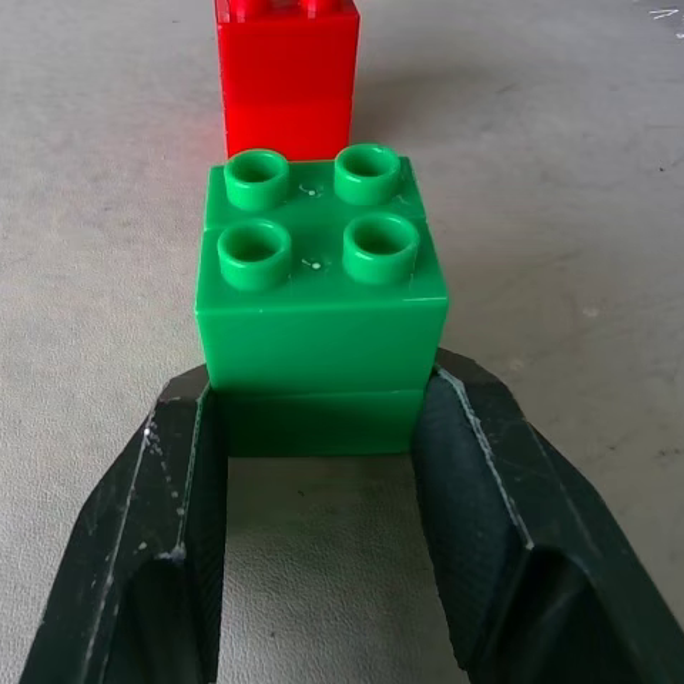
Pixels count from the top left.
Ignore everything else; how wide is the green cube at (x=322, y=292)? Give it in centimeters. Around 3.3cm across.
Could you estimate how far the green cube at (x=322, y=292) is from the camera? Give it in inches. Around 2.9in.
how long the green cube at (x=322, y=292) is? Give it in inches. About 1.9in.
